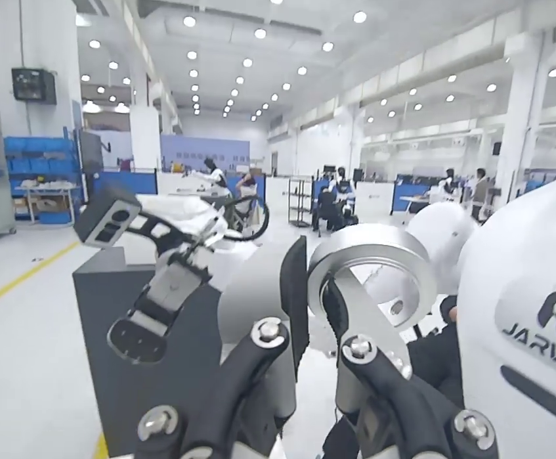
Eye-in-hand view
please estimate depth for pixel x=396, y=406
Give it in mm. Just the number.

68

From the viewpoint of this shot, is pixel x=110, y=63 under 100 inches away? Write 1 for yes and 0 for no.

0

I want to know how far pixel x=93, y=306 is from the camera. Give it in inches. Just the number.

43.6

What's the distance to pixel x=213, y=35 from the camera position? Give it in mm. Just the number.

7189

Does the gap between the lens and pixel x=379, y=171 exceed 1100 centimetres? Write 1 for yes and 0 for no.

0

